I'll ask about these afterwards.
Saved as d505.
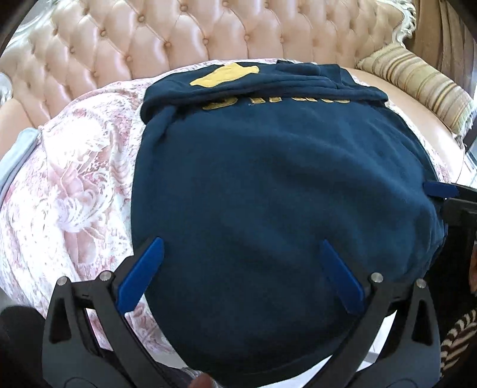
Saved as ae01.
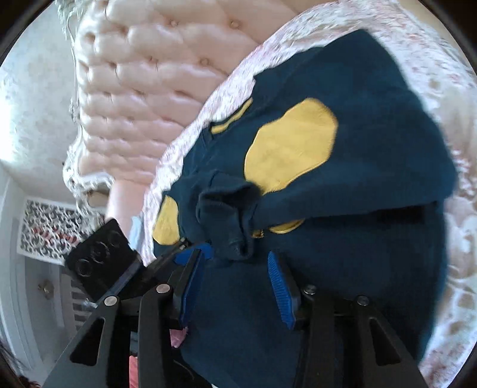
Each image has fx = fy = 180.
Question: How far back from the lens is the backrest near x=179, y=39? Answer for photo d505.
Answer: 0.403 meters

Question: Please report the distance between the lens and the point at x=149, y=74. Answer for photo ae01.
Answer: 0.392 meters

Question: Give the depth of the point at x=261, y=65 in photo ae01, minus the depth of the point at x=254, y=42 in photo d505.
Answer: -0.250 meters

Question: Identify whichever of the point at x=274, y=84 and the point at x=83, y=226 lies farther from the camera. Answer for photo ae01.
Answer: the point at x=83, y=226

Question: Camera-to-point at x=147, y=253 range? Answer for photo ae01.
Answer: 0.466 meters

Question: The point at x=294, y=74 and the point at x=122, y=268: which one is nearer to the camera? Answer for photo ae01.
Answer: the point at x=294, y=74

